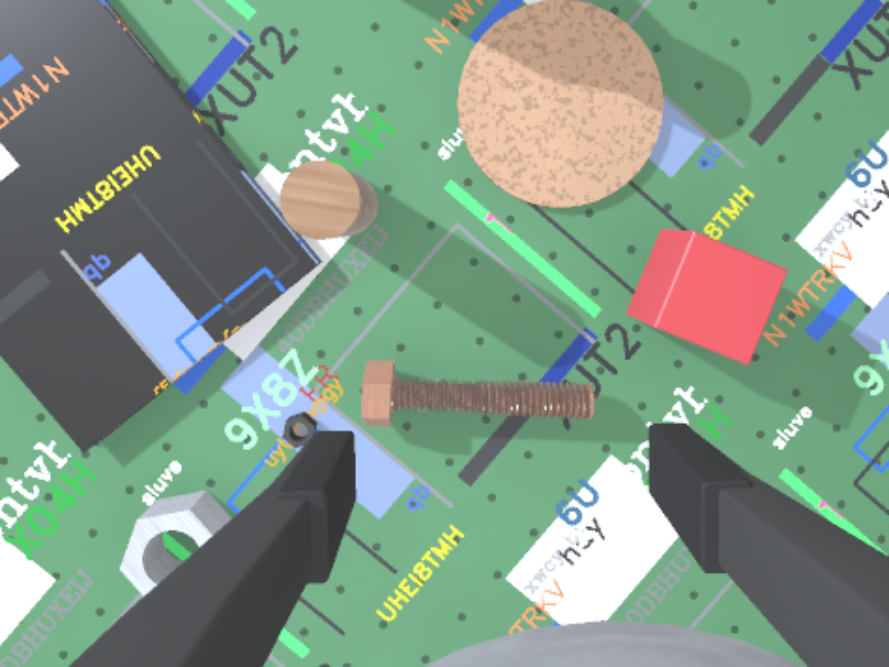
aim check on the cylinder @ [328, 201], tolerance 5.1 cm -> No.
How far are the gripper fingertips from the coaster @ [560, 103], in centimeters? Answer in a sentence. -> The coaster @ [560, 103] sits 18.2 cm from the gripper's fingertips.
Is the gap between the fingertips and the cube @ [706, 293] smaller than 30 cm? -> Yes.
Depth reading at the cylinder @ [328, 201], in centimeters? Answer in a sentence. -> Looking through the camera, the cylinder @ [328, 201] is about 23.3 cm away.
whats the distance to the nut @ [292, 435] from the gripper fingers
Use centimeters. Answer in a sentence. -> Measured at the fingertips, my distance to the nut @ [292, 435] is 16.7 cm.
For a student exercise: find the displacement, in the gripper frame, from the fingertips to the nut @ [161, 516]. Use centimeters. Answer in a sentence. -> The hand-frame displacement from the fingertips to the nut @ [161, 516] is 13.4 cm left, 6.8 cm down and 12.1 cm forward.
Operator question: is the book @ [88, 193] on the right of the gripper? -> No.
